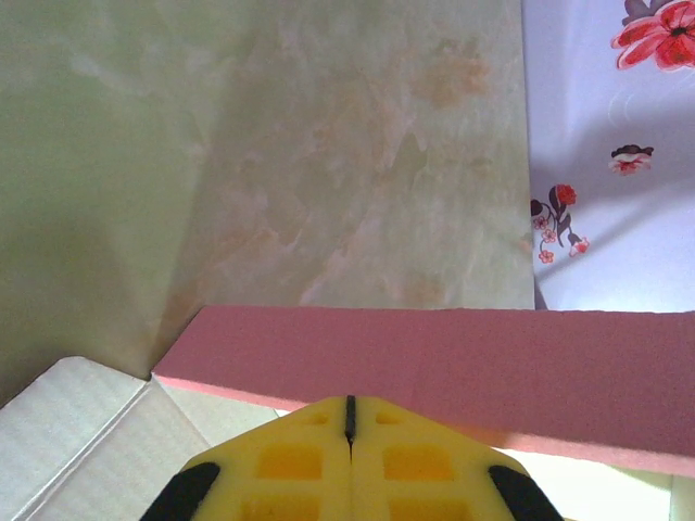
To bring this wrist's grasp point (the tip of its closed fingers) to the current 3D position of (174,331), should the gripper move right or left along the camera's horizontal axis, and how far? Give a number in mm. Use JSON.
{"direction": "left", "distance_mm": 55}

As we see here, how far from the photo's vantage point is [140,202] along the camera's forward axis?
12.1 cm

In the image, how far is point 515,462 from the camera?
0.063 m

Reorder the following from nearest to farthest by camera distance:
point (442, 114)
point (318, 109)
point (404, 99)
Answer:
point (318, 109)
point (404, 99)
point (442, 114)

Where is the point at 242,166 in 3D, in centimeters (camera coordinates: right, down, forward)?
(-3.7, -3.3, 15.0)

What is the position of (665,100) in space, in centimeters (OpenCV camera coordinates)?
(35.9, -18.1, 47.8)

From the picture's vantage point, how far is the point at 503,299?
1.399 ft

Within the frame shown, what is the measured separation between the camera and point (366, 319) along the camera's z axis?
119 millimetres

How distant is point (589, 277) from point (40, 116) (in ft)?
2.122

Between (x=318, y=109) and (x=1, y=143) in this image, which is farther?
(x=318, y=109)

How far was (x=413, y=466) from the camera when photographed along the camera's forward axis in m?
0.071

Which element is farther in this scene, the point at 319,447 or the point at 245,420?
the point at 245,420

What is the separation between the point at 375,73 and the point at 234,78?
0.095 meters

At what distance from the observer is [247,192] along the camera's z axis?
15.2 cm

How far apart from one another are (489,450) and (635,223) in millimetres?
591

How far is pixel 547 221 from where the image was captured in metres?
0.600

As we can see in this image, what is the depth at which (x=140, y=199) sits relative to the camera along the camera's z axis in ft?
0.396

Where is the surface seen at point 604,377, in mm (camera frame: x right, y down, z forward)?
(53, 24, 88)

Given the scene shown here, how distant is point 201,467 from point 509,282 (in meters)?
0.425

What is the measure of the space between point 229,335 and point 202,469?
6.9cm

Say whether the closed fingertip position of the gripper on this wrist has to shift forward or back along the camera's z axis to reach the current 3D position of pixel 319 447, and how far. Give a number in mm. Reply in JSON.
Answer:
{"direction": "back", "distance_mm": 26}

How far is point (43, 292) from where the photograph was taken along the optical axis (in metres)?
0.103

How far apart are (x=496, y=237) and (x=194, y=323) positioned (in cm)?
32.7

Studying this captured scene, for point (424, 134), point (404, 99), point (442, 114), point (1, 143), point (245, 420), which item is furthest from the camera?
point (442, 114)

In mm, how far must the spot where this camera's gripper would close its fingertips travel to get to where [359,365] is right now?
13

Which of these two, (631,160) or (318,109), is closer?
(318,109)

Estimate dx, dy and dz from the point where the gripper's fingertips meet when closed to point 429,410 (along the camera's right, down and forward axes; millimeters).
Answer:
(17, 4, -1)
